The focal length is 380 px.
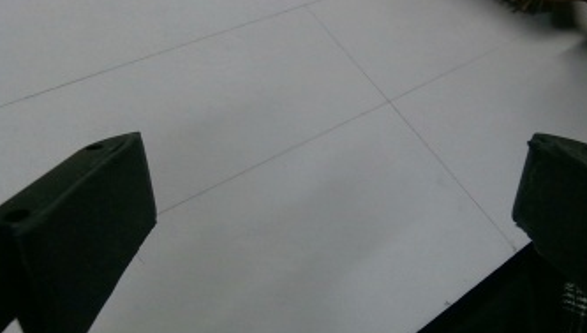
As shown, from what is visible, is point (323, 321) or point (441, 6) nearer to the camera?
point (323, 321)

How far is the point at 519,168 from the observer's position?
21.3 cm

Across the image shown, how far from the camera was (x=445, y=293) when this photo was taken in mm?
174

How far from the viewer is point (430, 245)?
7.28 inches

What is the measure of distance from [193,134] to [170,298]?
8.4 cm

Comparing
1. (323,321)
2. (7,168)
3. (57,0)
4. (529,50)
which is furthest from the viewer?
(529,50)

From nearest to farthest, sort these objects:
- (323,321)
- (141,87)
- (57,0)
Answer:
(323,321) → (141,87) → (57,0)

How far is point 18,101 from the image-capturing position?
202mm

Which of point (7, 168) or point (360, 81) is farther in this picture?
point (360, 81)

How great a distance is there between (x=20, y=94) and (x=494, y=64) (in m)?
0.283

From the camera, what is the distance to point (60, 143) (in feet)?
0.634

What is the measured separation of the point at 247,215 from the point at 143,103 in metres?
0.086

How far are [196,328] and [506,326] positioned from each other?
0.456ft

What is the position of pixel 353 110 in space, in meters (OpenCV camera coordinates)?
(0.035, -0.032, 0.222)

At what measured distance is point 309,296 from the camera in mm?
167

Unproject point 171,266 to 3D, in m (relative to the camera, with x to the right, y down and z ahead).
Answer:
(-0.053, 0.044, 0.168)

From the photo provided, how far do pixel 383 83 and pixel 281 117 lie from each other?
0.227ft

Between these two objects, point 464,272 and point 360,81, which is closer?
point 464,272

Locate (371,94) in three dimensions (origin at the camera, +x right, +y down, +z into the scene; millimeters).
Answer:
(47, -43, 229)

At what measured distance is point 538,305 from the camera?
175 mm

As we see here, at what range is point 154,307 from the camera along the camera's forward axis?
159 millimetres

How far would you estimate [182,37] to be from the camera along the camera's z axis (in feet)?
0.777

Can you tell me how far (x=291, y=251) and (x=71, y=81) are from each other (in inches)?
5.91
